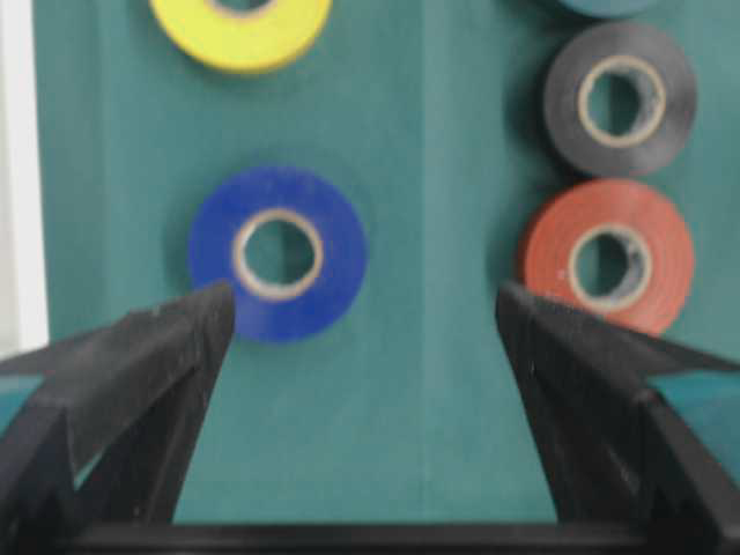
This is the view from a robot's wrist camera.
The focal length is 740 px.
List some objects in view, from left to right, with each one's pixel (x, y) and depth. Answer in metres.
- blue tape roll: [221, 227], 0.309 m
- yellow tape roll: [266, 38], 0.301 m
- red tape roll: [657, 242], 0.317 m
- black tape roll: [664, 80], 0.312 m

